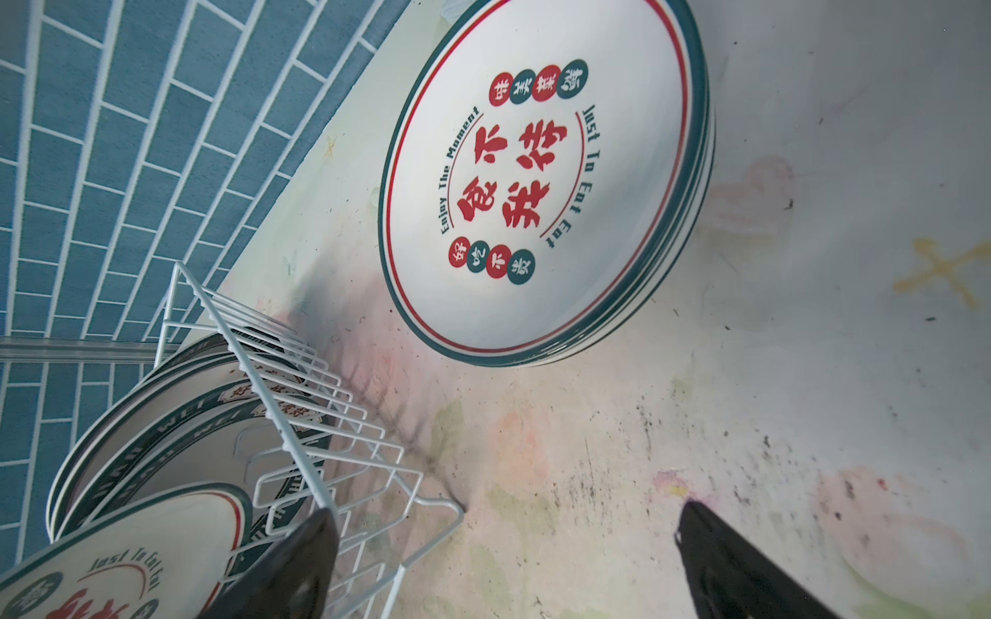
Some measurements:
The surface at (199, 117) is 96 mm above the table.
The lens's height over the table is 188 mm.
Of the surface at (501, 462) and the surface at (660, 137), the surface at (660, 137) is higher.
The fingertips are 108 mm off the table.
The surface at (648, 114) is 46 mm above the table.
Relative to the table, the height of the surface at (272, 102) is 44 mm.
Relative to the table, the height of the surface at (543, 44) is 40 mm.
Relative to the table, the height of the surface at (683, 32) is 52 mm.
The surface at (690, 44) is 52 mm above the table.
